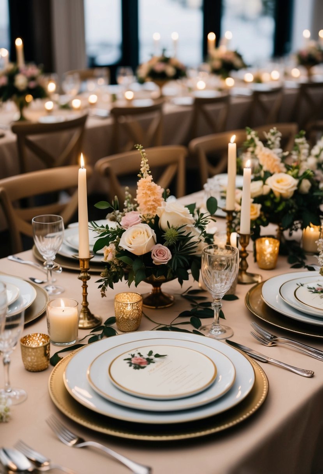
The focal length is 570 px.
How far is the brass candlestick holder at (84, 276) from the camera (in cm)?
119.6
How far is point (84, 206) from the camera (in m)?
1.160
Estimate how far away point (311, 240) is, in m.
1.621
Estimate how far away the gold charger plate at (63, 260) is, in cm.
151.8
